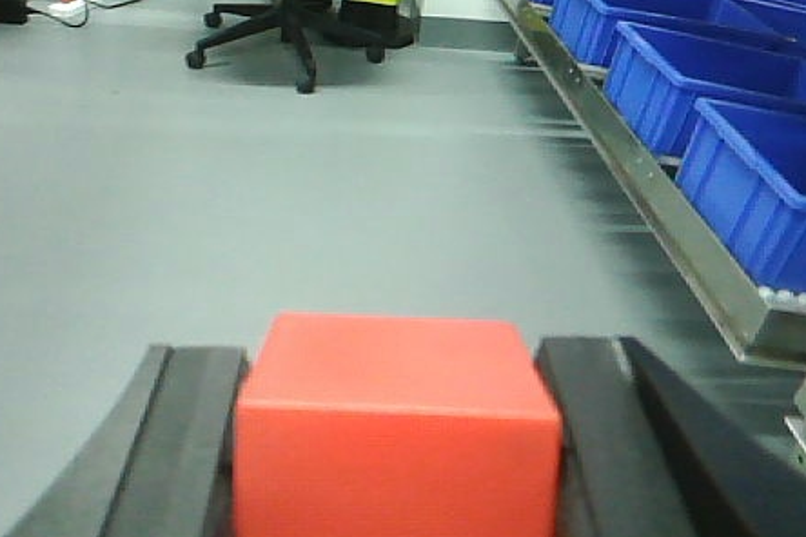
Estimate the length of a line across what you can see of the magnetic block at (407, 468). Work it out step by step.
Real span ≈ 3.3 cm
Edges: (235, 468), (558, 468)
Span in the image = 558 − 235 = 323 px
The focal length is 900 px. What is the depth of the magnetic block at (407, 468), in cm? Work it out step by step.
Depth = focal length × real span ÷ span in the image = 900 × 3.3 ÷ 323 = 9.2 cm
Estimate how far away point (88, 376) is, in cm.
155.5
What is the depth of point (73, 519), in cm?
8.2
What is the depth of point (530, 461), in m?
0.092
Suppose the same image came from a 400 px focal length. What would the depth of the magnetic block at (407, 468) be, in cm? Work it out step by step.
Depth = focal length × real span ÷ span in the image = 400 × 3.3 ÷ 323 = 4.1 cm
